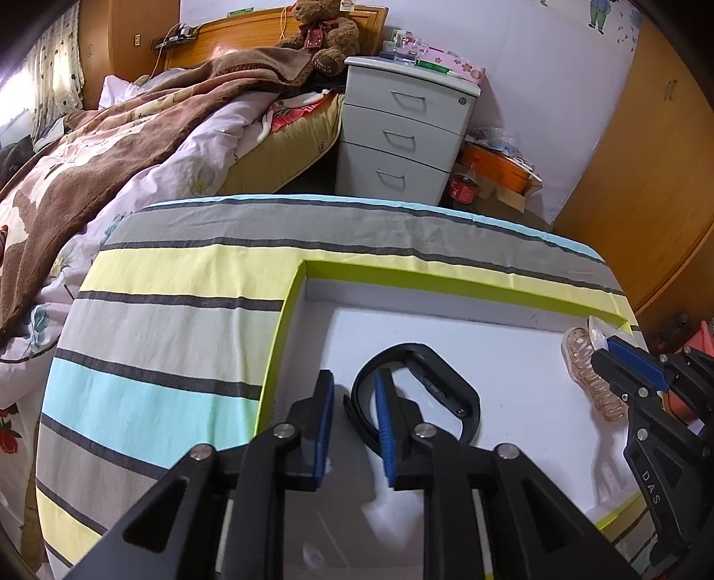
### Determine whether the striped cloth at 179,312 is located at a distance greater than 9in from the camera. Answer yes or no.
no

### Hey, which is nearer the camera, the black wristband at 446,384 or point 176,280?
the black wristband at 446,384

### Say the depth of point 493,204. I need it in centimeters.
95.3cm

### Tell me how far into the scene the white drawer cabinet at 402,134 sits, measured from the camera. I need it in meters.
0.725m

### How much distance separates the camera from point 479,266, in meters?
0.200m

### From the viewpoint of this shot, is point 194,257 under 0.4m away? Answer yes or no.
yes

